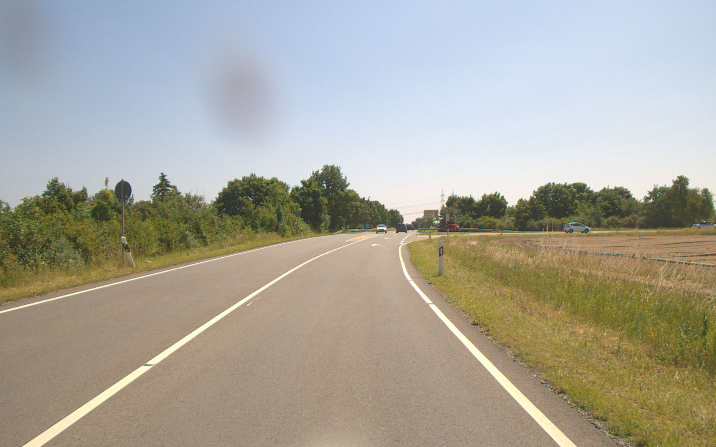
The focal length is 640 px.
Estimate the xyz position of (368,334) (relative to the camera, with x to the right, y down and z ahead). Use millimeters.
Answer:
(149, 1467, 8972)

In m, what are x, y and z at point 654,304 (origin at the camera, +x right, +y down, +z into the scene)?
(4.38, 1.14, 9.51)

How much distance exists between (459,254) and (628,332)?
19462 mm

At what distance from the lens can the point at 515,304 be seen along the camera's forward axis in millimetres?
12854

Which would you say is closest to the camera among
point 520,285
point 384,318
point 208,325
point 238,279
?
point 208,325

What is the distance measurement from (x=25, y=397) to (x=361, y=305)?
7.24m

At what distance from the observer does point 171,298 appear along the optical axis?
1278cm

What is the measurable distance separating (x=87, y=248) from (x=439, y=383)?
63.3ft

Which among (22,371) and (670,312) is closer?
(22,371)

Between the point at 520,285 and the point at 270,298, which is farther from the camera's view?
the point at 520,285

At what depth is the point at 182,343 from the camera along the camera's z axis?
807cm

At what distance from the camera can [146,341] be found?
324 inches

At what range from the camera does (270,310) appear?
444 inches

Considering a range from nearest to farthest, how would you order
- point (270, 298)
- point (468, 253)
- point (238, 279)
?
point (270, 298)
point (238, 279)
point (468, 253)

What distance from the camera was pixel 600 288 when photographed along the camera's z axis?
11.4 metres

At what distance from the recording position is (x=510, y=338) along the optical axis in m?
8.81

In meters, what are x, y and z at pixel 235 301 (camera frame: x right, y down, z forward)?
(-2.38, 1.44, 12.48)

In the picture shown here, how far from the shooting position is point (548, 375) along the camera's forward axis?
6.80 m

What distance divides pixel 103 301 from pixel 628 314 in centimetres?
938

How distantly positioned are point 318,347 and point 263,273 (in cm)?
1181

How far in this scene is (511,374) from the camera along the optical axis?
6.68 meters

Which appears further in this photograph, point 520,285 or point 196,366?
point 520,285

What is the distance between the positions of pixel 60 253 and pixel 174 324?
12354 millimetres
